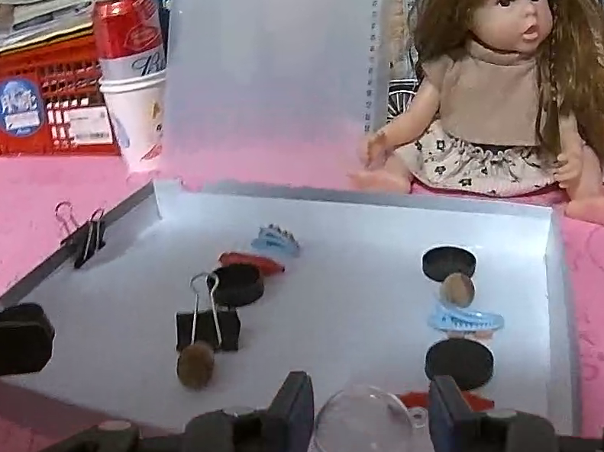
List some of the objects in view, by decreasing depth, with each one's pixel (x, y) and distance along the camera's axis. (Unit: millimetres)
white paper cup: [134, 106], 506 mm
blue hair clip: [271, 240], 371 mm
black round disc: [438, 262], 353 mm
black binder clip: [85, 241], 341 mm
black round disc: [239, 285], 326 mm
brown nut: [457, 290], 314 mm
blue hair clip: [446, 318], 302 mm
black binder clip: [221, 331], 287 mm
black round disc: [469, 363], 269 mm

